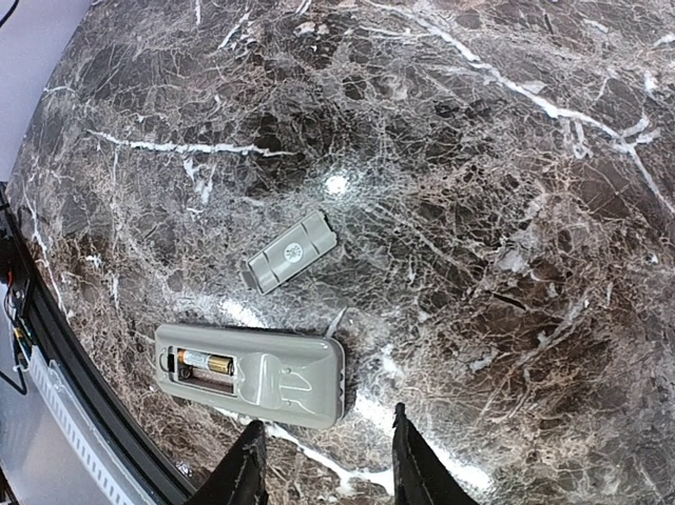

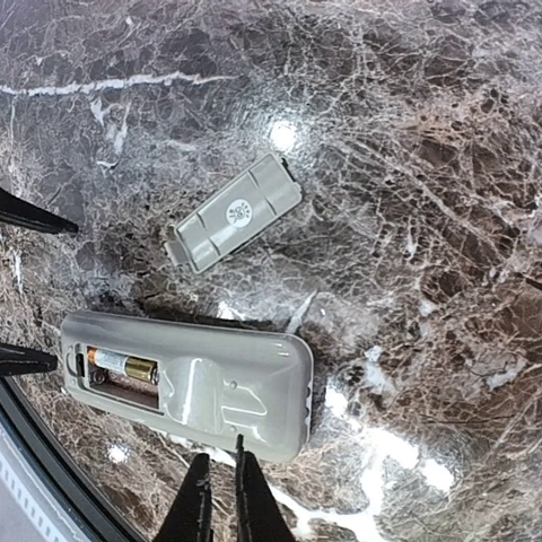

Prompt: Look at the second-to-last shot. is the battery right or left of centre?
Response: left

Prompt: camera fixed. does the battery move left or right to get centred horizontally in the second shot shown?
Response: right

